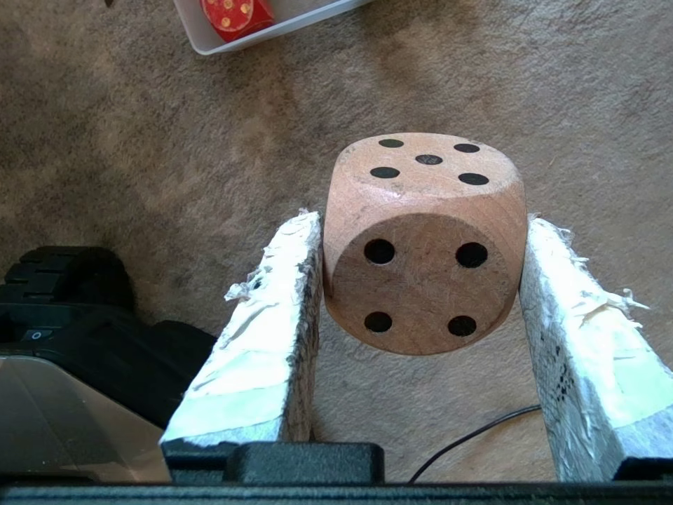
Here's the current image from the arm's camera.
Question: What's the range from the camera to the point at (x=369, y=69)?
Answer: ~46.2 cm

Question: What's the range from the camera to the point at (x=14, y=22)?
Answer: ~49.1 cm

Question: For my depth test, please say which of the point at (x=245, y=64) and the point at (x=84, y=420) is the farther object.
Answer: the point at (x=245, y=64)

